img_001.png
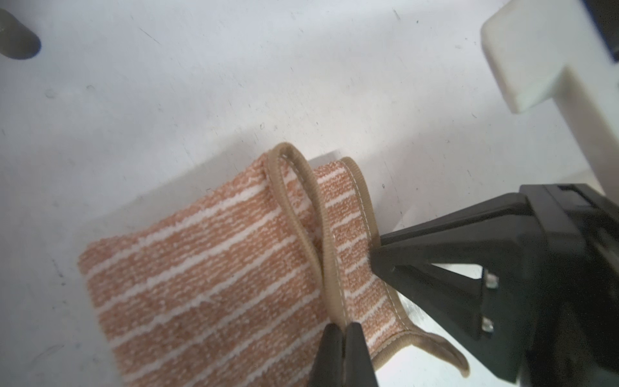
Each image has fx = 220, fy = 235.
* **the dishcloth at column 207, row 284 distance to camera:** 88mm
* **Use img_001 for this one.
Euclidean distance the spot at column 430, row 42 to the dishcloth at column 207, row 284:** 244mm
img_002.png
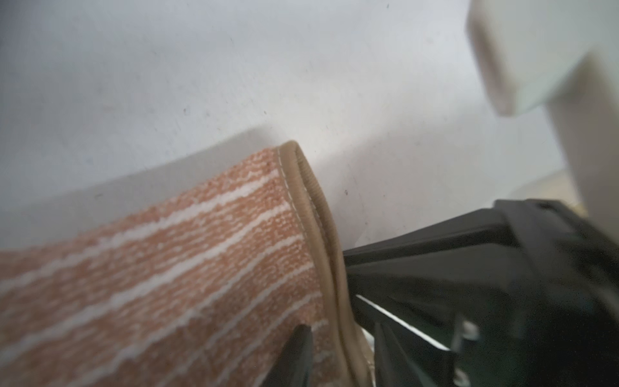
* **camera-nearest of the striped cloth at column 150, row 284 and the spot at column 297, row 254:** the striped cloth at column 150, row 284
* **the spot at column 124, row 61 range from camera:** 97mm
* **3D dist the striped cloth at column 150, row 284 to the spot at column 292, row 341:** 53mm
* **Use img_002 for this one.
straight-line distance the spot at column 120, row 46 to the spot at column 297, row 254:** 118mm
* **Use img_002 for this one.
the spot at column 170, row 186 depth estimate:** 98mm
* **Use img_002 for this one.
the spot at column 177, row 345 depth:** 77mm
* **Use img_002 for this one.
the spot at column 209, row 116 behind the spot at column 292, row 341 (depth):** 31mm
